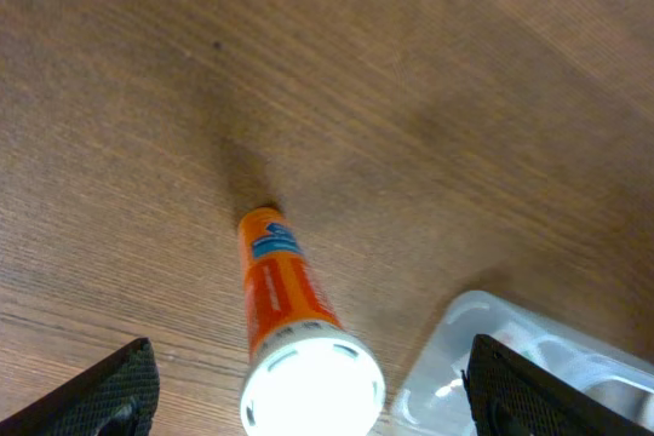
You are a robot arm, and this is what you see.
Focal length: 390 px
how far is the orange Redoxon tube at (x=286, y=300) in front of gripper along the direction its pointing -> 17 mm
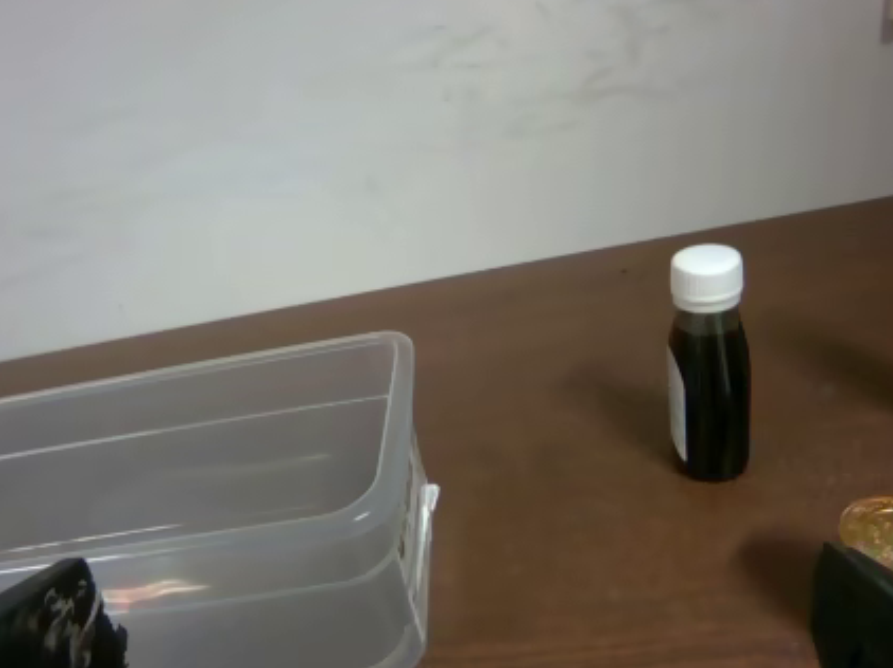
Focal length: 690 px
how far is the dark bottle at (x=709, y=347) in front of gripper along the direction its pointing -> 207 mm
